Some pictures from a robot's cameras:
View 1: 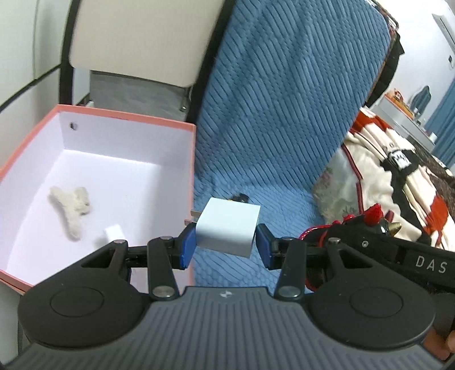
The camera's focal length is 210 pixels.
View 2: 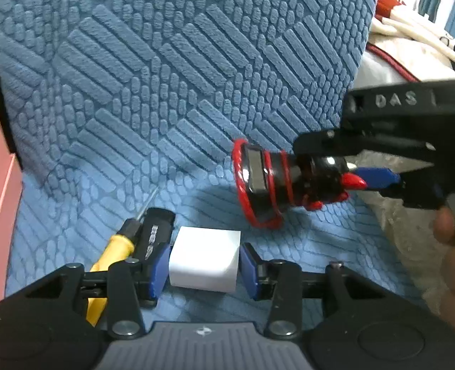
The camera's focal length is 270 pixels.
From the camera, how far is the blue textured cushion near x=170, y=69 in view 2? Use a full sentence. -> The distance from the camera to the blue textured cushion near x=170, y=69 in view 2 is 203 mm.
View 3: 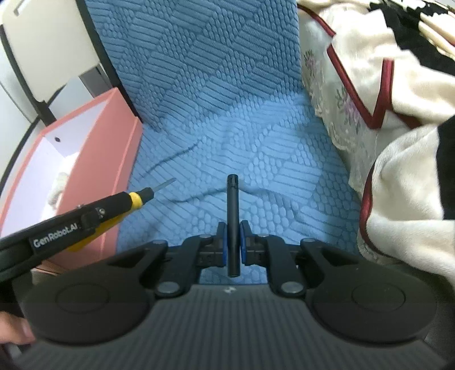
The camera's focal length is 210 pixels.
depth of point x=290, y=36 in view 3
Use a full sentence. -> From the lens, point x=290, y=36 in view 3 is about 304 mm away.
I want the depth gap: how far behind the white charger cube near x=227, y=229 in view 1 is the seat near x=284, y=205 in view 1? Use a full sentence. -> The extra depth of the seat near x=284, y=205 in view 1 over the white charger cube near x=227, y=229 in view 1 is 371 mm.
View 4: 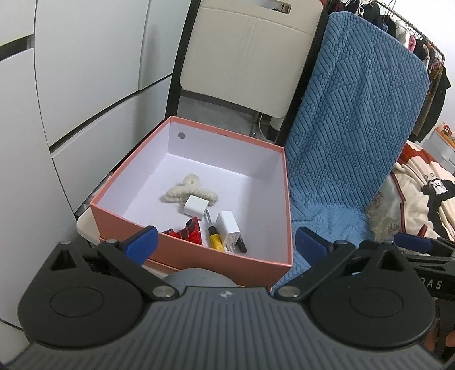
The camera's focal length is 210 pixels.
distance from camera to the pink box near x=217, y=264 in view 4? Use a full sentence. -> The pink box near x=217, y=264 in view 4 appears at a camera distance of 286 mm.
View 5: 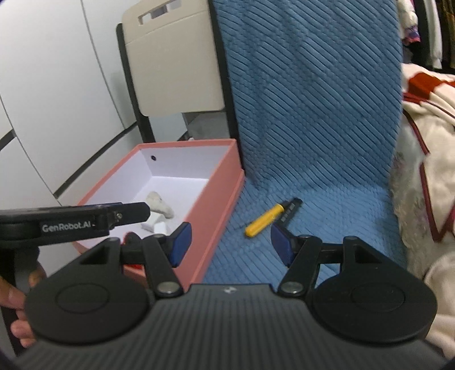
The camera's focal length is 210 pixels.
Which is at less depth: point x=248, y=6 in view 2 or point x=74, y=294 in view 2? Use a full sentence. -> For point x=248, y=6 in view 2 versus point x=74, y=294 in view 2, closer to the camera is point x=74, y=294 in view 2.
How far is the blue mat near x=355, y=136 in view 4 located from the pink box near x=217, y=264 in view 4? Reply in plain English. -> Straight-line distance, the blue mat near x=355, y=136 in view 4 to the pink box near x=217, y=264 in view 4: 484 mm.
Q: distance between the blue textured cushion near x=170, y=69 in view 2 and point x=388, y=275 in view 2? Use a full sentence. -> The blue textured cushion near x=170, y=69 in view 2 and point x=388, y=275 in view 2 are 280 mm apart.
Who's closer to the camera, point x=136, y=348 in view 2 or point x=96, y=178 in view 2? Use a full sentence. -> Out of point x=136, y=348 in view 2 and point x=96, y=178 in view 2, closest to the camera is point x=136, y=348 in view 2.
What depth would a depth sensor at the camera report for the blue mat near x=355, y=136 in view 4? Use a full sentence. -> The blue mat near x=355, y=136 in view 4 sits 496 mm from the camera.
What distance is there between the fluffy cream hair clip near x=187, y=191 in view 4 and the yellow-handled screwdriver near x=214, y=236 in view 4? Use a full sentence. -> The real-world distance between the fluffy cream hair clip near x=187, y=191 in view 4 and the yellow-handled screwdriver near x=214, y=236 in view 4 is approximately 119 mm.
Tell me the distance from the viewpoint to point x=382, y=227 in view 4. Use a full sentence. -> Along the camera's viewing axis, point x=382, y=227 in view 4 is 503 mm out.
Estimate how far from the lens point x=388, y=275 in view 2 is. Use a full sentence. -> The camera sees point x=388, y=275 in view 2 at a depth of 220 mm.
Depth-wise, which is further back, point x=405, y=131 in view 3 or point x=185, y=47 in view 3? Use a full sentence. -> Of the pair point x=405, y=131 in view 3 and point x=185, y=47 in view 3, the one farther out is point x=185, y=47 in view 3.
